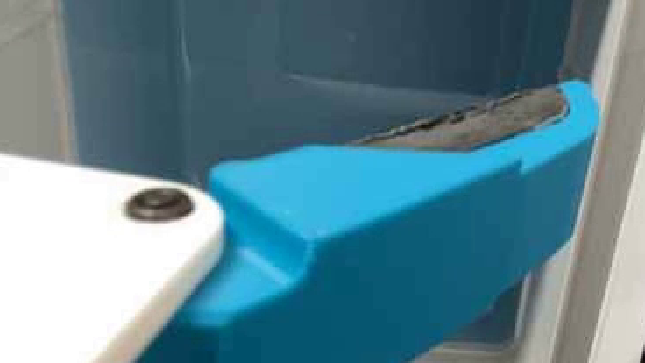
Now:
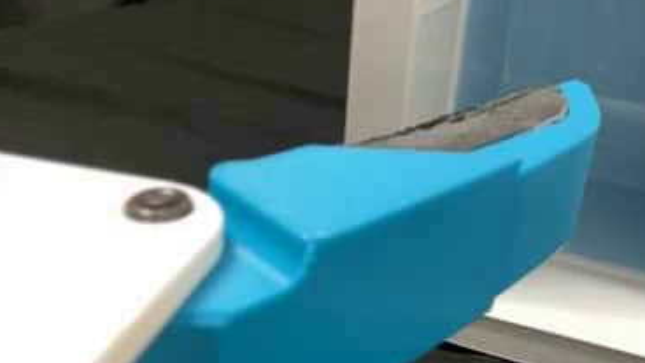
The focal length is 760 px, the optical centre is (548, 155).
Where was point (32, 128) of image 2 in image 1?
out of view
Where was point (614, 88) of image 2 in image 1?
[336, 95]
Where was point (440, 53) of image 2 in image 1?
[18, 110]
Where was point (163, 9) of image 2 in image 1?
out of view
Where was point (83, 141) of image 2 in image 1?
out of view
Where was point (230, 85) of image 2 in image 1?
out of view
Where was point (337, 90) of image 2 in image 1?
out of view
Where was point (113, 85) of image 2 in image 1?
out of view
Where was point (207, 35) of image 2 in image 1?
out of view
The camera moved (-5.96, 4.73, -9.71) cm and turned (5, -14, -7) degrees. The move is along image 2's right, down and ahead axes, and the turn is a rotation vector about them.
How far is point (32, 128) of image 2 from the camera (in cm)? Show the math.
Match in image 1: out of view, so can't triangulate
Depth ≈ 59.6 cm
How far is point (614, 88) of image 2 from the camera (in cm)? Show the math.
Match in image 1: (336, 95)
Lens distortion: small
Corrected for the turn = (336, 95) rotated by (-5, 14, 7) degrees = (532, 149)
Disparity in x = 532 − 614 = -82 px
Pixels from centre = 532 − 548 = -16 px
Depth = (focal length × move right − pixels from centre × move ahead) ÷ disparity = (760 × (-5.96) − (-16) × (-9.71)) ÷ (-82) = (-4529.6 − 155.36) ÷ (-82) = -4684.96 ÷ (-82) = 57.1 cm
